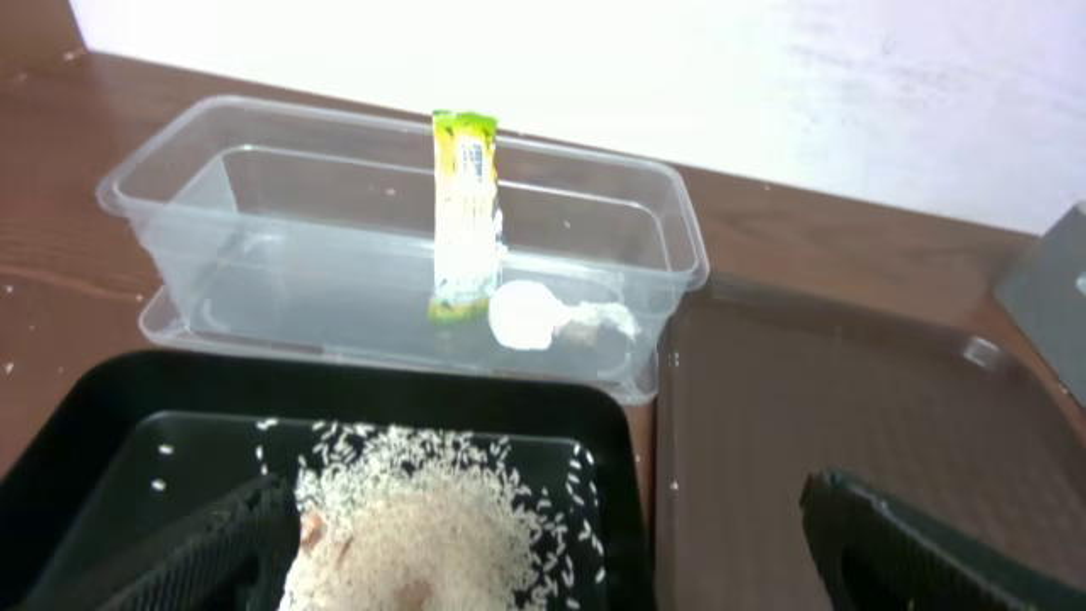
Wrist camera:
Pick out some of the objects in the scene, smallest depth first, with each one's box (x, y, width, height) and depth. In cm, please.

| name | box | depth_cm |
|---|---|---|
| pile of white rice | [280, 423, 287, 188] | 27.3 |
| clear plastic container | [97, 97, 611, 290] | 28.2 |
| black plastic tray | [0, 351, 655, 258] | 28.6 |
| white plastic spoon | [489, 280, 152, 71] | 32.2 |
| yellow snack packet | [428, 110, 76, 212] | 35.4 |
| brown tray | [655, 277, 431, 334] | 38.4 |

